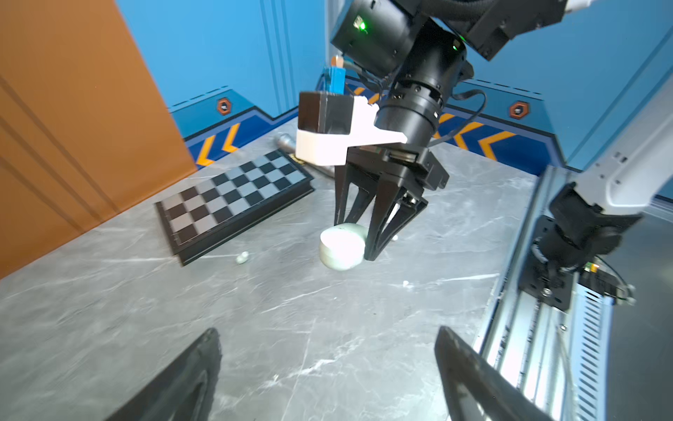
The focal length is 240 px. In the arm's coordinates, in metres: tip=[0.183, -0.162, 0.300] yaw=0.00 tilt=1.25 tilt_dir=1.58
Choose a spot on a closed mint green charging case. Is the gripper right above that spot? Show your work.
Closed mint green charging case: at (340, 247)
Spot straight below the gripper: below the image
Error right in the image ≈ 0.011 m
Error up in the image ≈ 0.095 m
Image right, in the arm's axes = (cos(yaw), sin(yaw)) = (cos(0.00), sin(0.00)) = (1.000, 0.000)
Image up, in the arm's axes = (-sin(yaw), cos(yaw)) = (0.000, 1.000)
Move = error right * image right + error up * image up = 0.011 * (1.000, 0.000) + 0.095 * (0.000, 1.000) = (0.011, 0.095) m
New position = tip + move = (0.183, -0.162) + (0.011, 0.095) = (0.194, -0.067) m
Length of the move = sqrt(0.011^2 + 0.095^2) = 0.096 m
Lined up (within 0.02 m)? 0.096 >= 0.02, so no
